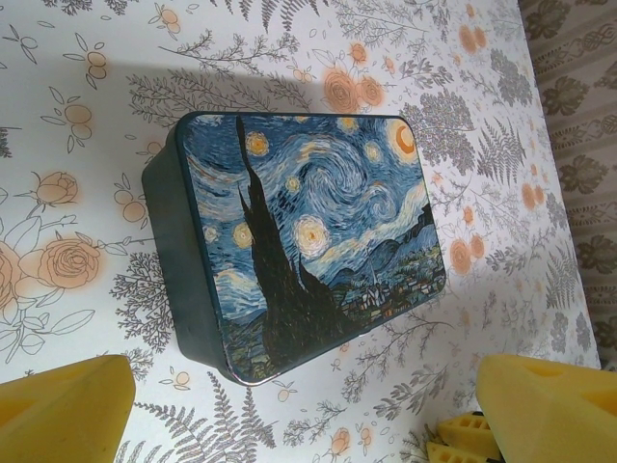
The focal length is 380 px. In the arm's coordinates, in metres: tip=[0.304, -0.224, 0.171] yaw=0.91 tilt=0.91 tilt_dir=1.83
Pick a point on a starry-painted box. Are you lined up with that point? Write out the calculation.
Starry-painted box: at (294, 227)
Spot straight below the gripper: (151, 343)
Error right in the picture ≈ 0.046 m
Error up in the picture ≈ 0.058 m
Picture right, in the arm's axes = (cos(yaw), sin(yaw)) = (cos(0.91), sin(0.91)) = (0.614, 0.790)
Picture up, in the arm's axes = (-sin(yaw), cos(yaw)) = (-0.790, 0.614)
Move = error right × picture right + error up × picture up = 0.046 × (0.614, 0.790) + 0.058 × (-0.790, 0.614) = (-0.018, 0.072) m
Target = tip + move = (0.304, -0.224) + (-0.018, 0.072) = (0.286, -0.152) m
Length of the move = √((-0.018)² + 0.072²) = 0.074 m
Lined up (within 0.02 m)? 0.074 ≥ 0.02, so no
